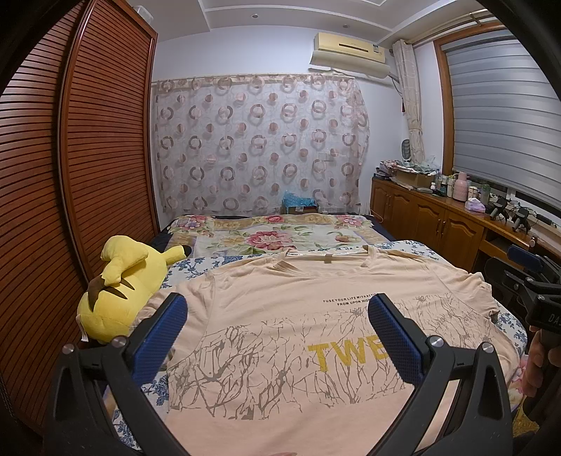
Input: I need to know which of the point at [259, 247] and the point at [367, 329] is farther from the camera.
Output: the point at [259, 247]
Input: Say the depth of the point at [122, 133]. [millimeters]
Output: about 777 mm
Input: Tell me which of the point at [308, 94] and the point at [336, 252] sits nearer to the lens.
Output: the point at [336, 252]
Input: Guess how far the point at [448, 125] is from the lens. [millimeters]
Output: about 1344 mm
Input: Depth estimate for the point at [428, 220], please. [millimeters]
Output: about 1394 mm
